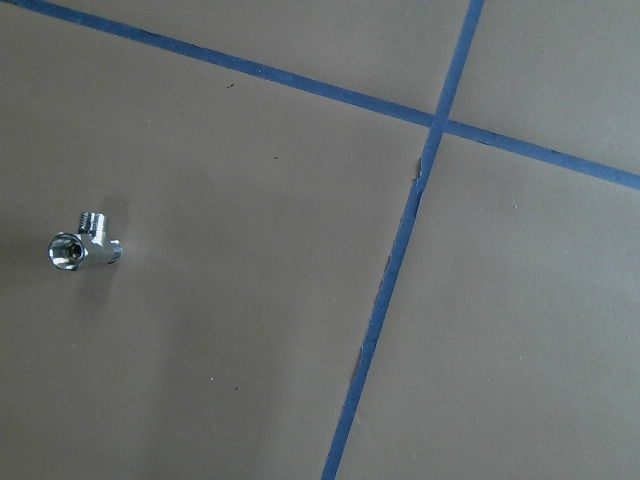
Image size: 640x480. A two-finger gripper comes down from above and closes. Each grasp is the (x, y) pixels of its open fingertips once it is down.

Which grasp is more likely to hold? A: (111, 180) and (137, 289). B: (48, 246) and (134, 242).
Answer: B

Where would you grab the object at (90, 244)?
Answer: [[44, 251], [140, 232]]

